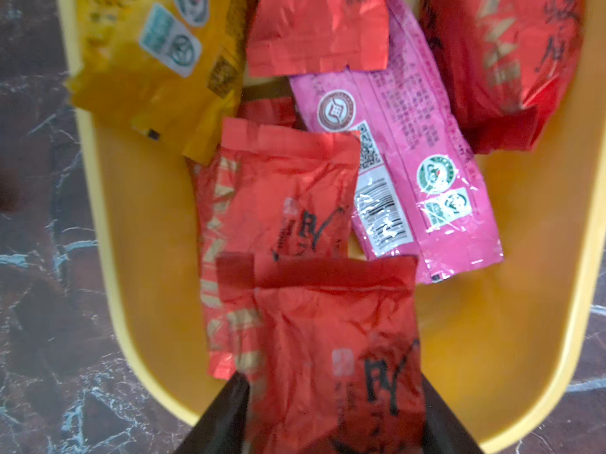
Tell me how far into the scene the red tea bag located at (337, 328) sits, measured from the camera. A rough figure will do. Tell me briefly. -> 70 mm from the camera.
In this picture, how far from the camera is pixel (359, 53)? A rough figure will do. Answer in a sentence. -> I'd say 103 mm.
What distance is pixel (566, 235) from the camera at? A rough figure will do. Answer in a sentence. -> I'd estimate 81 mm.
